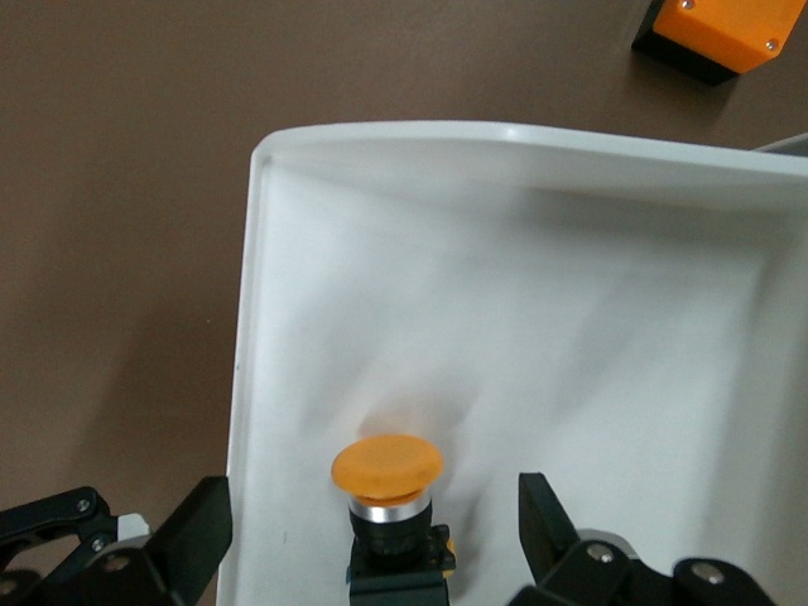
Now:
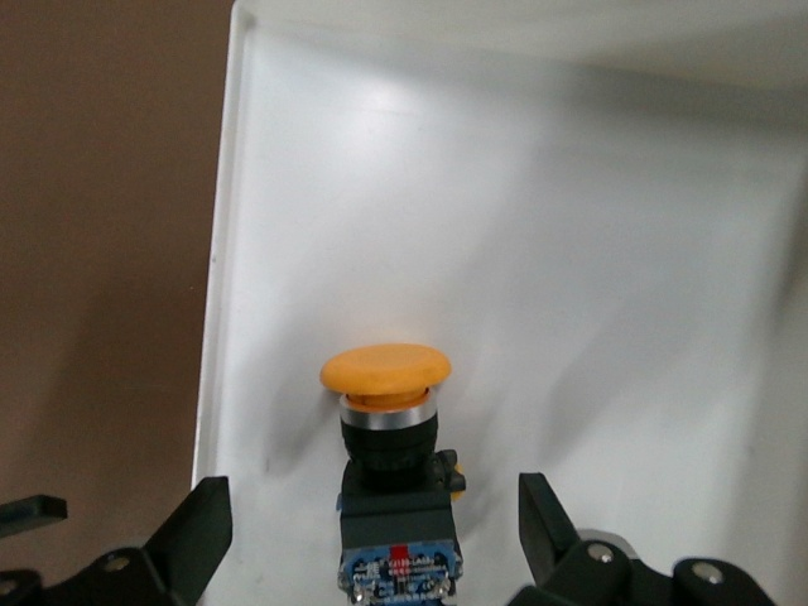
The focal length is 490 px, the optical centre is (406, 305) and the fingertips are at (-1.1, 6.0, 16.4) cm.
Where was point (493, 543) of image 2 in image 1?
[482, 598]
